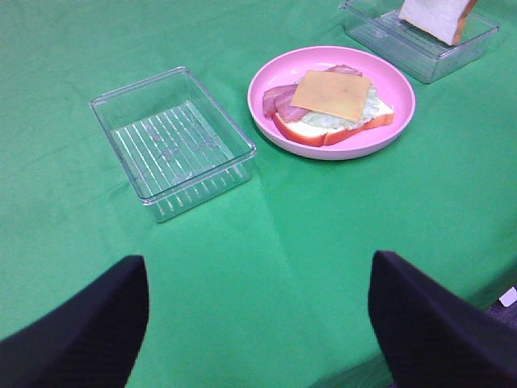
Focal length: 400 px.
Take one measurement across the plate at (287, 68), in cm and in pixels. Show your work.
True size ≈ 20.8 cm
Opposite edges: (248, 103), (415, 103)
Size in pixels = 415 - 248 = 167 px
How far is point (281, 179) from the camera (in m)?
0.464
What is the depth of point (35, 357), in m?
0.068
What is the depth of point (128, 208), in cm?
44.5
